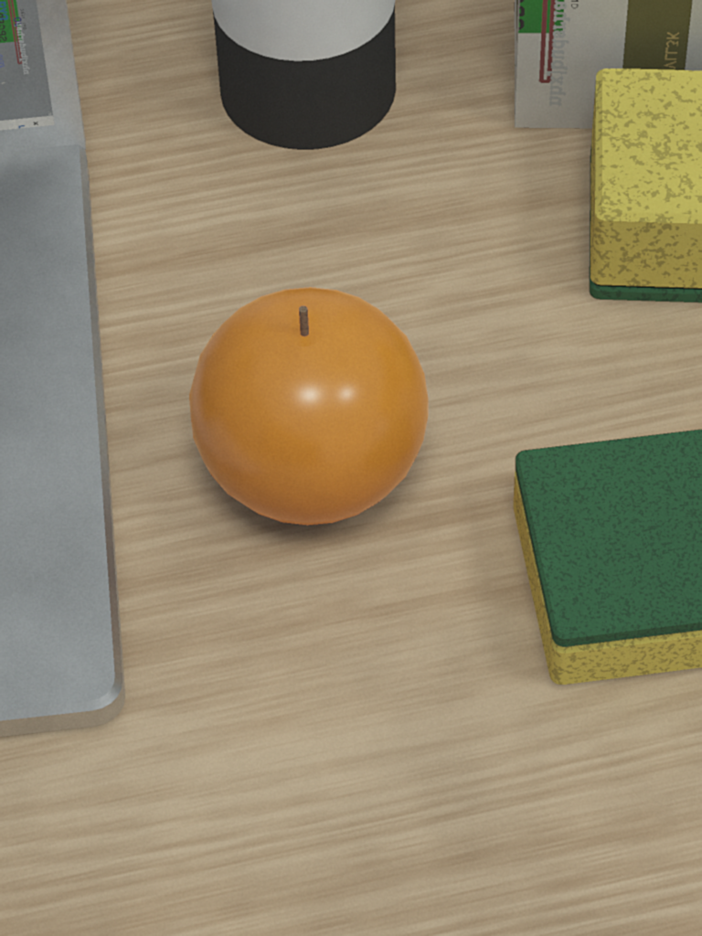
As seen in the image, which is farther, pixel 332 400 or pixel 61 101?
pixel 61 101

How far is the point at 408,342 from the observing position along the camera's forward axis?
0.716 m

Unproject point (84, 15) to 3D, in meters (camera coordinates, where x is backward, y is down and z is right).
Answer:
(-0.874, -0.159, -0.093)

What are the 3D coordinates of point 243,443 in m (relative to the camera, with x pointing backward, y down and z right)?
(-0.694, -0.007, -0.030)

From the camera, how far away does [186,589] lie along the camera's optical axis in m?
0.721

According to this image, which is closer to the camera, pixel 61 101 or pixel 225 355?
pixel 225 355

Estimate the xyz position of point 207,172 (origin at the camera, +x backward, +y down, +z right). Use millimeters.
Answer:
(-825, -98, -47)

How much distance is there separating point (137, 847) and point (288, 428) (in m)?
0.121

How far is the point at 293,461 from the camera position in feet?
2.267

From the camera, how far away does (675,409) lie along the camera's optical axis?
75.8cm

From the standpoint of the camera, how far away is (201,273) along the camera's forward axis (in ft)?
2.615

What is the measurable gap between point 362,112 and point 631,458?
0.178 m

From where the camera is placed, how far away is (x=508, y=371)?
2.522ft

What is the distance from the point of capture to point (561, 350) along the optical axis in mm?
774

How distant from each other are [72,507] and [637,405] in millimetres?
174

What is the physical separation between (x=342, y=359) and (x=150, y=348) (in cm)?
10.5

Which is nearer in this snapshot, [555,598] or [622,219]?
[555,598]

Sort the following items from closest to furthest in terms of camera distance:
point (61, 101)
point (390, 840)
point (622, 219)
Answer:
point (390, 840)
point (622, 219)
point (61, 101)

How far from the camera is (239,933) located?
0.652 metres

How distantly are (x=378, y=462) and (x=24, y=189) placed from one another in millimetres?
179

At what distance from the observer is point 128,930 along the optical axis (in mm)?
654

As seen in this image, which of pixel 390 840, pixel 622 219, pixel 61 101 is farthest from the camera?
pixel 61 101

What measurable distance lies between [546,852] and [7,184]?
0.291m
